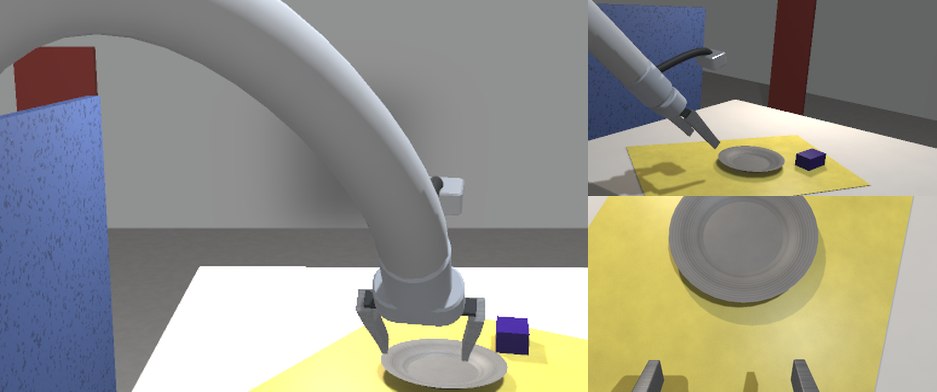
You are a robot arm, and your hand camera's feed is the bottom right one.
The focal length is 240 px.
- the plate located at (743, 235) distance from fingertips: 14.6 centimeters.
